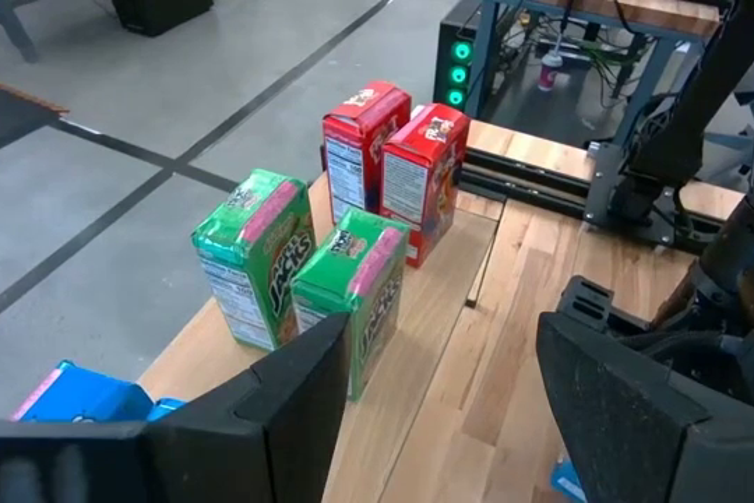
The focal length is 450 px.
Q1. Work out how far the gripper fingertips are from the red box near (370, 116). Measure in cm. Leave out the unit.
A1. 27.9

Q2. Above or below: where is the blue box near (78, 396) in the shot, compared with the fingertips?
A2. below

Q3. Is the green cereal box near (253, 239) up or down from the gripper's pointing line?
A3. down

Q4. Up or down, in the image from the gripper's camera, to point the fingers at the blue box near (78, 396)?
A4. down

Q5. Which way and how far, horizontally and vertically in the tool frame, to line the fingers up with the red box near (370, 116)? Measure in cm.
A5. 4.1 left and 3.7 up

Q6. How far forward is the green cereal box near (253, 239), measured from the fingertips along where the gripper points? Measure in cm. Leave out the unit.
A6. 15.7

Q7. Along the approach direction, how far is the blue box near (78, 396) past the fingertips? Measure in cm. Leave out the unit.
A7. 6.4

